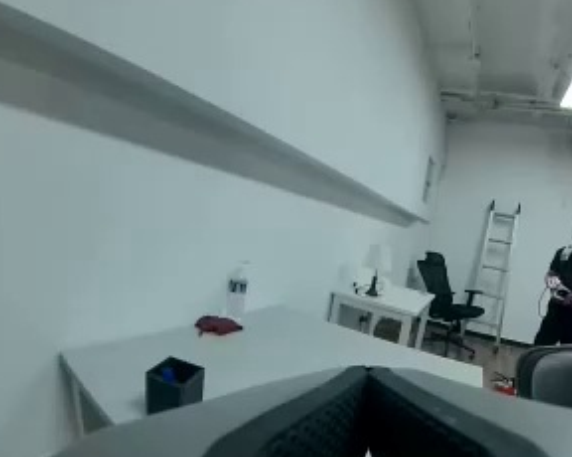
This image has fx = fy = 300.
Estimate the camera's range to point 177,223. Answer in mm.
901 millimeters.
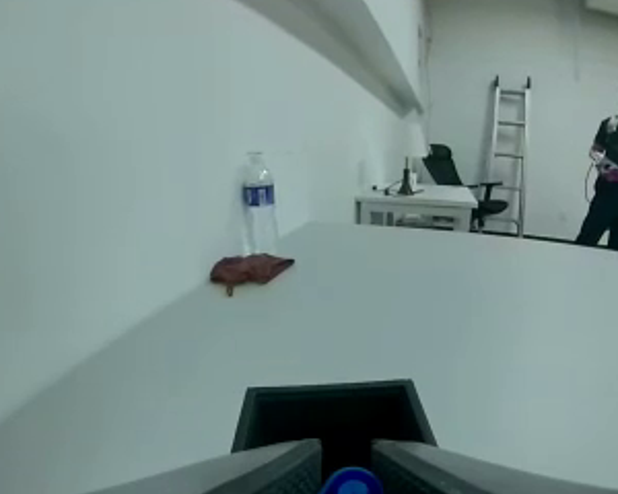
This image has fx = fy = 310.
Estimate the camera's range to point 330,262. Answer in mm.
642 millimeters.
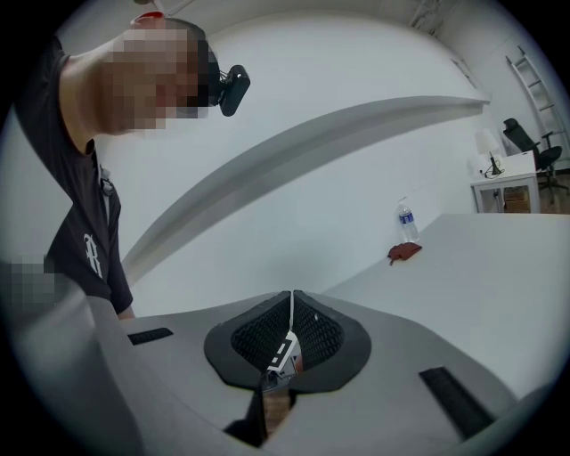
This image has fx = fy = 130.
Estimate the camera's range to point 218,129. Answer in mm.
405 millimeters.
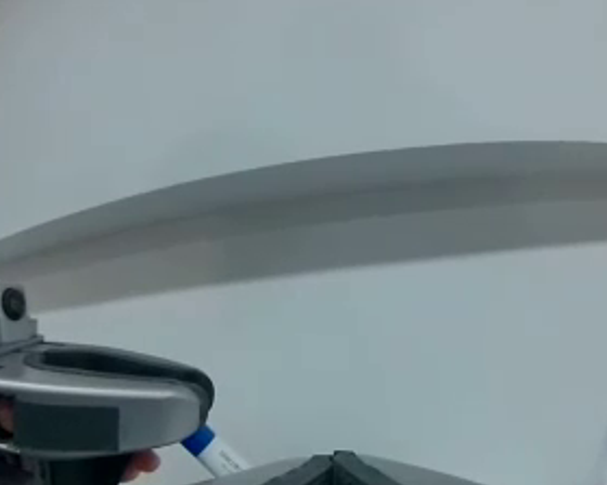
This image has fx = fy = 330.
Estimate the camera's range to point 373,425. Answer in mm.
492 millimeters.
